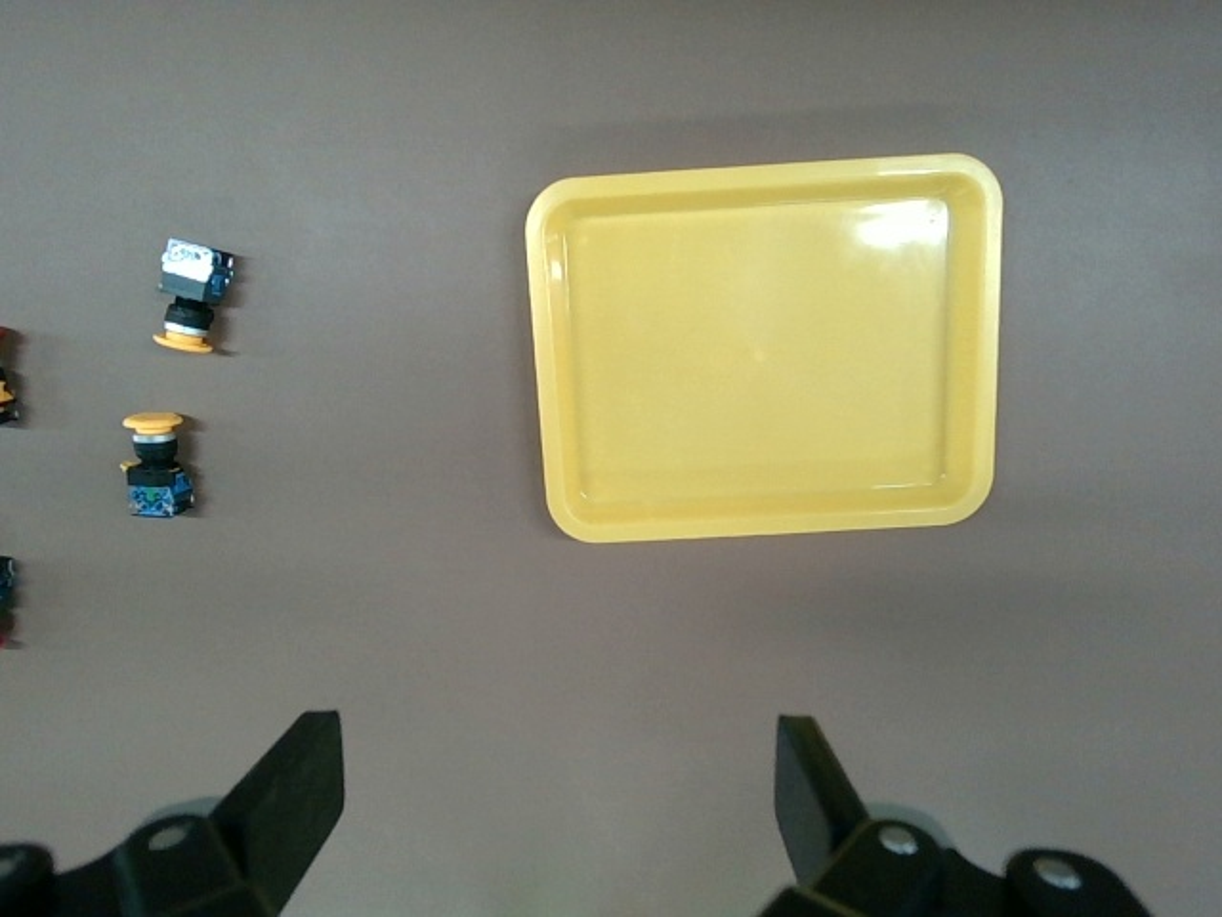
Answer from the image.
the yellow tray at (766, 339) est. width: 33.0 cm.
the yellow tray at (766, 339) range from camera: 55.5 cm.
